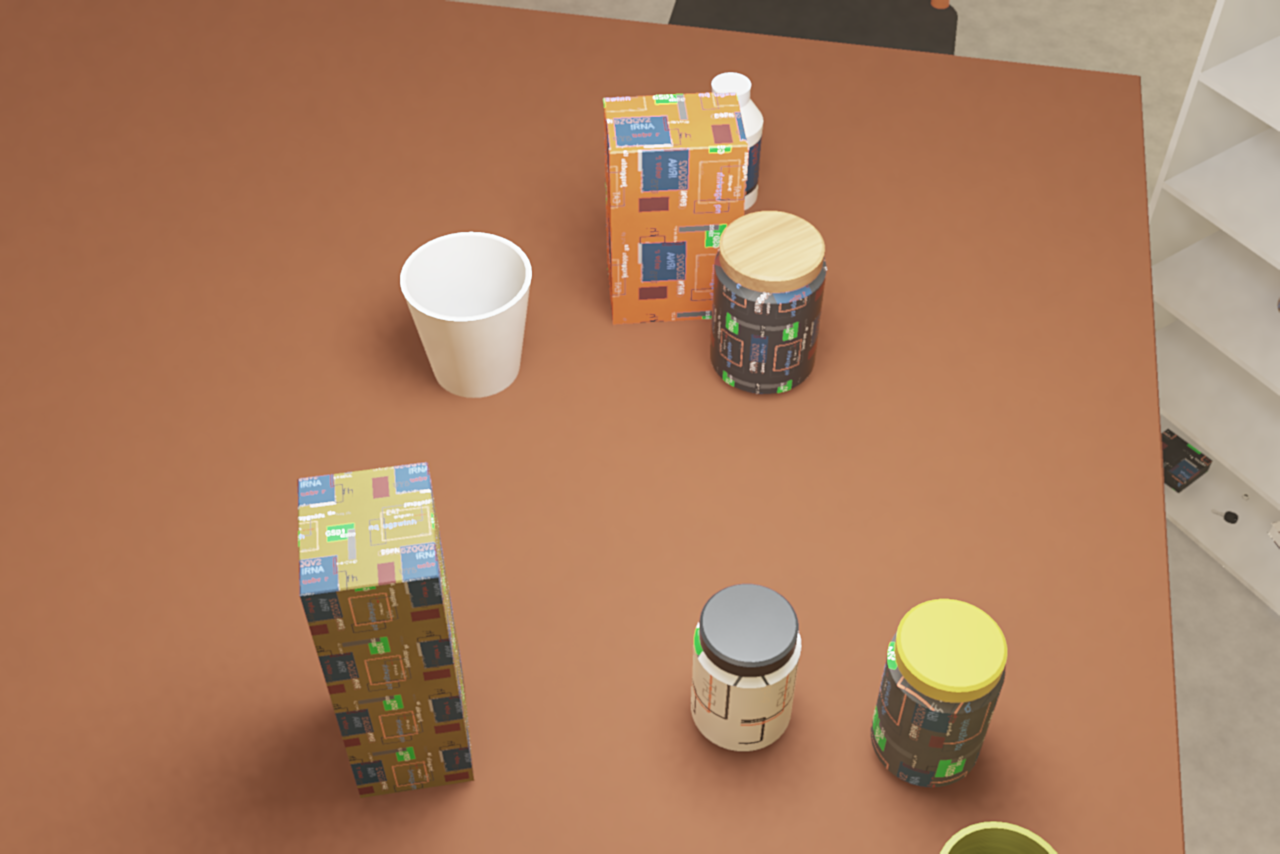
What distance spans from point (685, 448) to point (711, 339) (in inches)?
3.49

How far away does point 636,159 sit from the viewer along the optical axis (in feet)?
3.282

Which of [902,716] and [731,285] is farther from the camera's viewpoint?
[731,285]

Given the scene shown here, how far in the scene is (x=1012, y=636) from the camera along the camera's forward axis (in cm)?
92.8

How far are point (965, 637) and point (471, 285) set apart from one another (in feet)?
1.524

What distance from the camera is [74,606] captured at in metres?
0.944

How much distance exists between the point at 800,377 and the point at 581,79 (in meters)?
0.424

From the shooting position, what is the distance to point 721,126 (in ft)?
3.325

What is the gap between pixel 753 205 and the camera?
1211 mm

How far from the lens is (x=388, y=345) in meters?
1.102

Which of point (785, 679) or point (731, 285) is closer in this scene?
point (785, 679)

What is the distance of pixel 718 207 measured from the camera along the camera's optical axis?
103.8cm

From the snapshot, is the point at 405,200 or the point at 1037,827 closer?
the point at 1037,827

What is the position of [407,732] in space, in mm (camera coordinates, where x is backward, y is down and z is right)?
(-808, 169, -129)

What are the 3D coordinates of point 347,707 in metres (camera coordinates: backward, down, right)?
(-0.779, 0.150, -0.156)

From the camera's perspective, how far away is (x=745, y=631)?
2.676 ft

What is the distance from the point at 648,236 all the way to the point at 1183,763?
1258 millimetres
